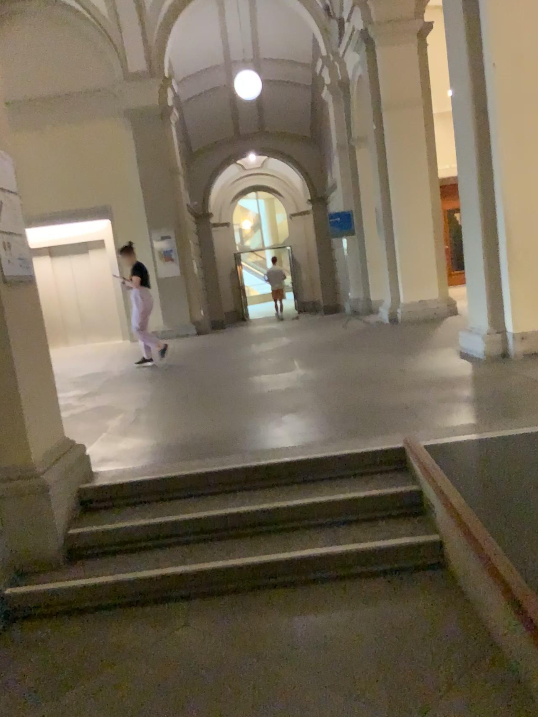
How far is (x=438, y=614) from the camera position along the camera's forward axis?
105 inches

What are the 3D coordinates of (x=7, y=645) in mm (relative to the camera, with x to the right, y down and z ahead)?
(-1115, 1228, 2843)

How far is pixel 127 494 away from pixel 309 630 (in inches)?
56.2

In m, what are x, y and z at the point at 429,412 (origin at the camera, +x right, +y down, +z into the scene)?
(1.02, 0.35, 4.29)

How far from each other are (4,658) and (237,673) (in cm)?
103

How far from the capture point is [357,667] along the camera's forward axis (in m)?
2.39

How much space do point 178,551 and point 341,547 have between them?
82 cm

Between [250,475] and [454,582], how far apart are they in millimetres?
1241

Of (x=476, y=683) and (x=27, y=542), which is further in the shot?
(x=27, y=542)

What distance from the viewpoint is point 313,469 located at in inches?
147

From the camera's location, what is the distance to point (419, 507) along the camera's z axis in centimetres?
339

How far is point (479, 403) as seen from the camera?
4333mm

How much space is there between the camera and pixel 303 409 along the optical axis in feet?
15.8

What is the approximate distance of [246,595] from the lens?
3.03 meters

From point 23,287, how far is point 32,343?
0.30m

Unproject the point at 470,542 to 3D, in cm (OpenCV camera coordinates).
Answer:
(77, 70, 256)

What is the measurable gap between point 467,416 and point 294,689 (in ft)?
7.42

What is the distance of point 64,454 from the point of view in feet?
11.8

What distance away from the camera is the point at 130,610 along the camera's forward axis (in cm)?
302
